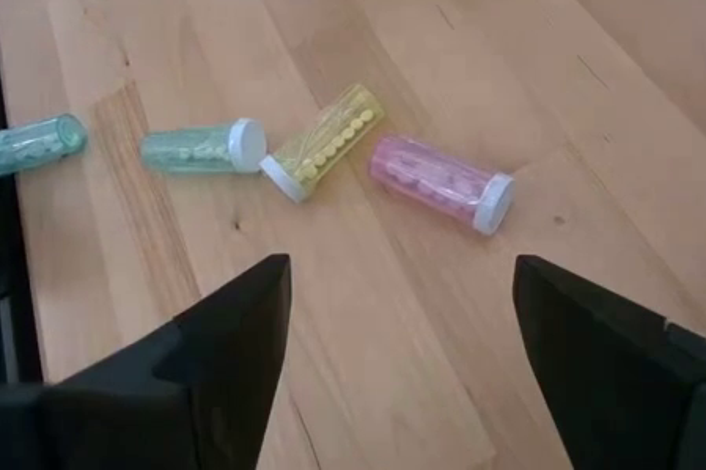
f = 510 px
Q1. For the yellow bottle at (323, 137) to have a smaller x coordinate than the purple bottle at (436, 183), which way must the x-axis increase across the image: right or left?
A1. Right

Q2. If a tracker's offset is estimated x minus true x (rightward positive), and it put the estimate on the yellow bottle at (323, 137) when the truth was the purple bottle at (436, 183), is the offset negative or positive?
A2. Negative

